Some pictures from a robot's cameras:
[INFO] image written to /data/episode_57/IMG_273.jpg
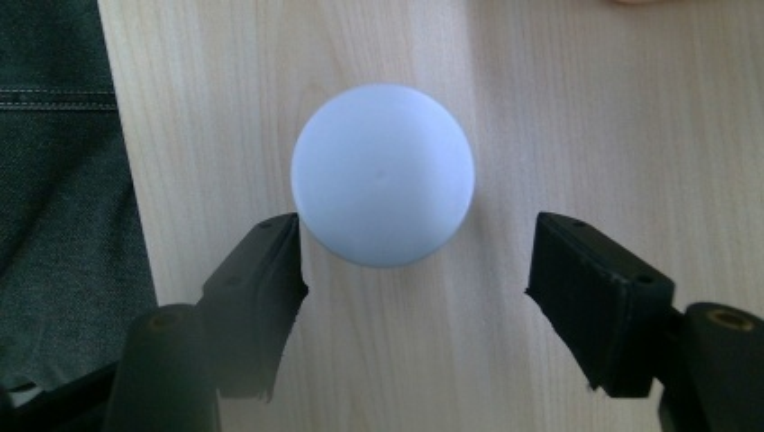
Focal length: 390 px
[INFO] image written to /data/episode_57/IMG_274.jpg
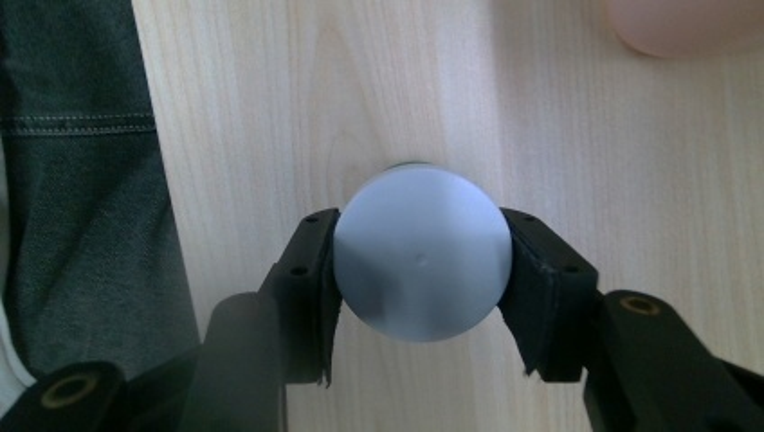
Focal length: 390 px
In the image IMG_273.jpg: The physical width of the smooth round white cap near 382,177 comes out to 4.0 cm.
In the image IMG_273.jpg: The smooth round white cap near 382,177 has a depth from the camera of 8.4 cm.
